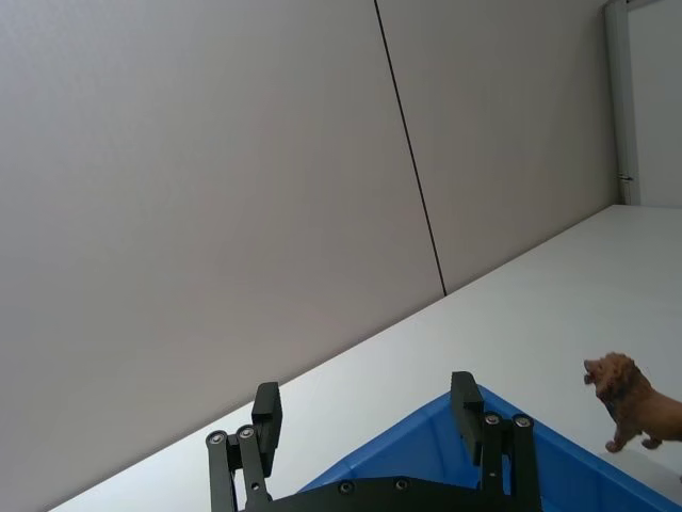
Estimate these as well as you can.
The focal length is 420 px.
Prompt: Ranking the surface at (573, 461) and the surface at (210, 156) by distance from the camera, which comes out farther?
Response: I think the surface at (210, 156).

Prompt: Ranking the surface at (503, 94) and the surface at (158, 348) by distance from the camera, which comes out farther?
Response: I think the surface at (503, 94).

Prompt: what depth is the surface at (173, 278) at
Response: It's 46.4 cm away.

Prompt: What is the direct line distance between the surface at (573, 461) and the surface at (210, 156)?
Response: That's roughly 43.1 cm.

